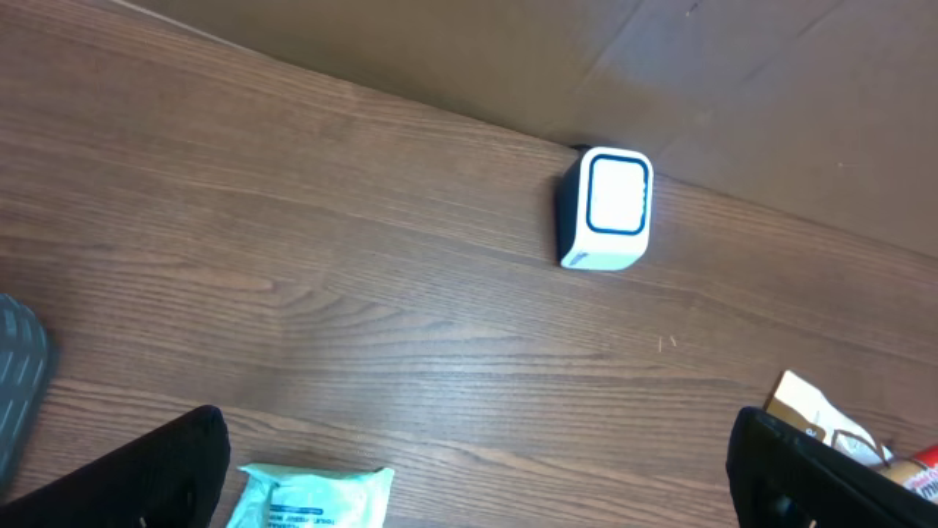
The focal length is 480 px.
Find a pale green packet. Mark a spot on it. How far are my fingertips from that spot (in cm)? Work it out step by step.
Where the fingertips would meet: at (467, 434), depth ≈ 9.5 cm
Pale green packet: at (295, 497), depth ≈ 40.3 cm
Ahead = object depth - fingertip depth = 40.3 - 9.5 = 30.8 cm
Right of the fingertips ≈ -15.0 cm
Down from the fingertips ≈ 16.5 cm
Total distance = √(ahead² + right² + down²) = √(30.8² + (-15.0)² + 16.5²) = 38.0 cm
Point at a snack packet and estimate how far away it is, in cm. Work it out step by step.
Position in the image: (799, 405)
Edges: (775, 390), (891, 453)
Span in the image = √((891 - 775)² + (453 - 390)²) = 132 px
True span ≈ 17.3 cm
Distance = focal length · true span / span in the image = 480 · 17.3 / 132 = 62.9 cm
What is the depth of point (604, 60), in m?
0.486
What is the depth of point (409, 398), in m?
0.477
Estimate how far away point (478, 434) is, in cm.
48.4
